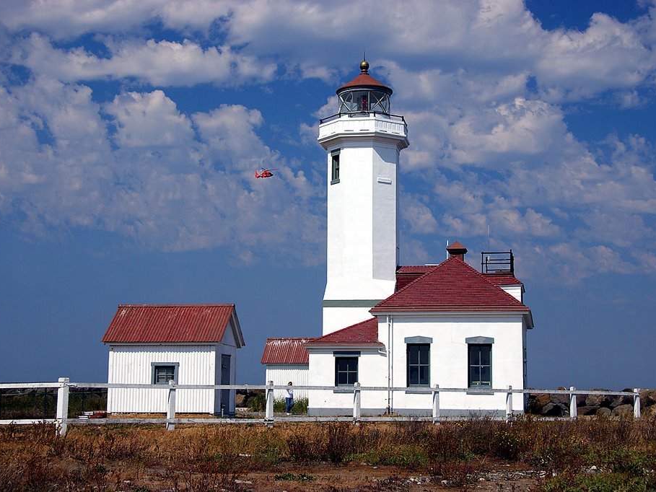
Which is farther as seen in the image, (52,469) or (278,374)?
(278,374)

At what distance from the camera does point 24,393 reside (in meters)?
22.0

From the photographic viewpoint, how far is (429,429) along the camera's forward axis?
52.4 ft

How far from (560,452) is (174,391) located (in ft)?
27.2

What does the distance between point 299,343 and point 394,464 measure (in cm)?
2931

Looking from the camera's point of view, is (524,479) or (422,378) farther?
(422,378)

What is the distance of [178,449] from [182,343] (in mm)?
12700

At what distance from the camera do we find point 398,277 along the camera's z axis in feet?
101

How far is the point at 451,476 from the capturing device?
1156cm

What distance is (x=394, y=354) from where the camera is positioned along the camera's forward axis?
2536 cm

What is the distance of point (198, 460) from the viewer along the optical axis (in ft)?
41.7

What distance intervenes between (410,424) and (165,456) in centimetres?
516

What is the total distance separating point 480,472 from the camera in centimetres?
1225

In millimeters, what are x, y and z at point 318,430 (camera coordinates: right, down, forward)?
(-183, 3609, 16752)

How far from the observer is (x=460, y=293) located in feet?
83.6

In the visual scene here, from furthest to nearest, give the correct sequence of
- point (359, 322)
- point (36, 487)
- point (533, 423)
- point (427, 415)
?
point (359, 322)
point (427, 415)
point (533, 423)
point (36, 487)

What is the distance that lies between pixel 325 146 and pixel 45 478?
21.9 metres

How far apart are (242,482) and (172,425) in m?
6.70

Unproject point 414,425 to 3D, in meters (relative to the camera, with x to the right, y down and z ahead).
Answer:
(1.64, 3.42, 16.24)

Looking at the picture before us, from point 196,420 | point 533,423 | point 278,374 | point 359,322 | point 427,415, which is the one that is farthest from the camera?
point 278,374

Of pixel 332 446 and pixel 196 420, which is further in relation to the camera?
pixel 196 420

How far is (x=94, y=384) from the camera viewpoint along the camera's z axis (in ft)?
55.0

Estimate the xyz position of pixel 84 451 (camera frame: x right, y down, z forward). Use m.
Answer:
(-3.81, 3.22, 13.40)
